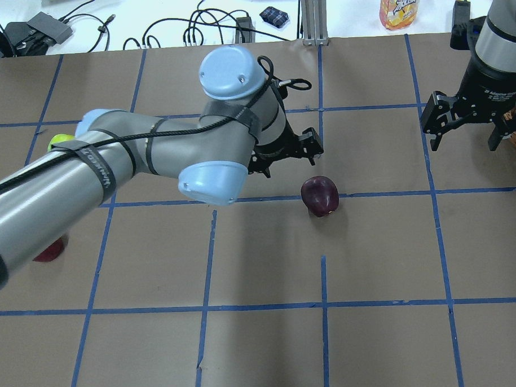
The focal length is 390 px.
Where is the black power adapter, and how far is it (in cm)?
(245, 31), 117.2 cm
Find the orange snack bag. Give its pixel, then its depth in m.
(393, 14), 1.141 m
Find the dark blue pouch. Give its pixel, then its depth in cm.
(275, 17), 120.6 cm
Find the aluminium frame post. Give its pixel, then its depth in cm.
(313, 12), 97.3 cm
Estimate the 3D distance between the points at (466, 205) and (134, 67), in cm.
93.1
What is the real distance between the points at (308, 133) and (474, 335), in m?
0.490
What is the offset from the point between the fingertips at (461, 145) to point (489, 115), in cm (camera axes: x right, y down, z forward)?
0.6, -2.8, -8.5
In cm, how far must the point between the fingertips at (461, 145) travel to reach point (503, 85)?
16.0
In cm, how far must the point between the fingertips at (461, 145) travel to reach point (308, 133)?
25.1
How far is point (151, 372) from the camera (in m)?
0.748
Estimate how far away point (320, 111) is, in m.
0.984
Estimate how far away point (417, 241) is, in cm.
83.1
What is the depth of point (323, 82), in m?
1.019
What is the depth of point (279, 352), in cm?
75.1
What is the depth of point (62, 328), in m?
0.797
